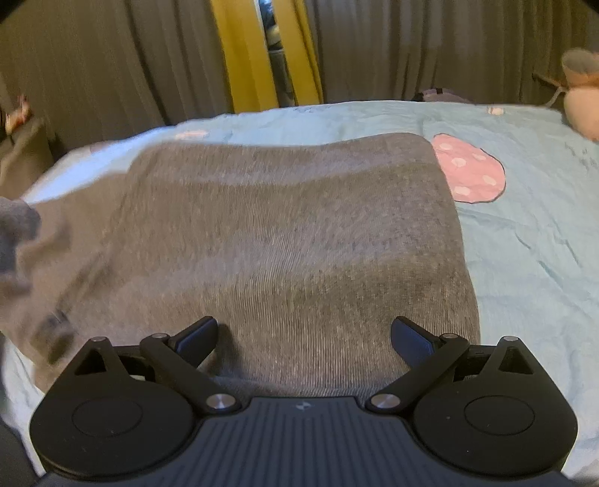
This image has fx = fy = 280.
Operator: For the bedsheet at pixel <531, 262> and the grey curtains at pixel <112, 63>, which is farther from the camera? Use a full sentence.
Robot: Of the bedsheet at pixel <531, 262> and the grey curtains at pixel <112, 63>, the one farther from the camera is the grey curtains.
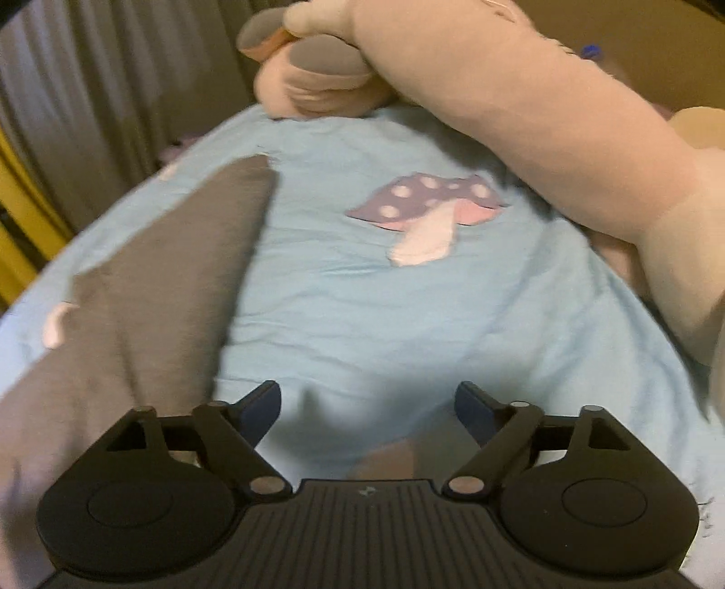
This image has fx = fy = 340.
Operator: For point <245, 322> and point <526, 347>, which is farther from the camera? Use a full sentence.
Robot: Of point <245, 322> and point <526, 347>, the one farther from the camera is point <245, 322>.
